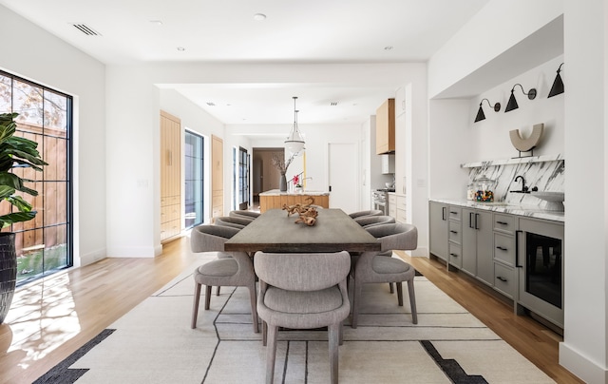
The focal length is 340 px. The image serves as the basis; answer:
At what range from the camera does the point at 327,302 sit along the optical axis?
69.6 inches

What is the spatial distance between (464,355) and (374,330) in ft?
1.97

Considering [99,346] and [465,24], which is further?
[465,24]

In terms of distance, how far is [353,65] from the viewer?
4797mm

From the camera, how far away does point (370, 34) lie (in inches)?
153

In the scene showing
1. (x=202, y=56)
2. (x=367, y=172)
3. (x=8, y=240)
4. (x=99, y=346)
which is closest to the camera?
(x=99, y=346)

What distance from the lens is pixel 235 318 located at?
2.66m

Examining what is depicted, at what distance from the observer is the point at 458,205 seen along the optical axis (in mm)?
3781

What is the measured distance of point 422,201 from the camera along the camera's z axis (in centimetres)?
483

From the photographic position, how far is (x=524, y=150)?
3369 millimetres

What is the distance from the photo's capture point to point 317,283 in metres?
1.67

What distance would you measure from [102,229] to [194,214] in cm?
291

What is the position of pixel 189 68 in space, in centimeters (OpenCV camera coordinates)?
(-164, -177, 481)

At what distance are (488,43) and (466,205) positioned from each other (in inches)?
63.8

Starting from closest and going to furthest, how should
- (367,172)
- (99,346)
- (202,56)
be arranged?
(99,346) → (202,56) → (367,172)

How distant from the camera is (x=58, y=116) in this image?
13.3 ft

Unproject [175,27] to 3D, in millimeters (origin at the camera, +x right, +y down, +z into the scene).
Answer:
(-1416, -1814, 3688)

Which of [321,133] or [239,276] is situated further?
[321,133]

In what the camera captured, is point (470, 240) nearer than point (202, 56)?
Yes

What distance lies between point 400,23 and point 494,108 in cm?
154

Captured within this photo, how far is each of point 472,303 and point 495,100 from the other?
2508 mm

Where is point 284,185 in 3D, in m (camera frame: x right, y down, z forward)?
(-0.38, -0.12, 6.62)

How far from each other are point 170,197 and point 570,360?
5902mm
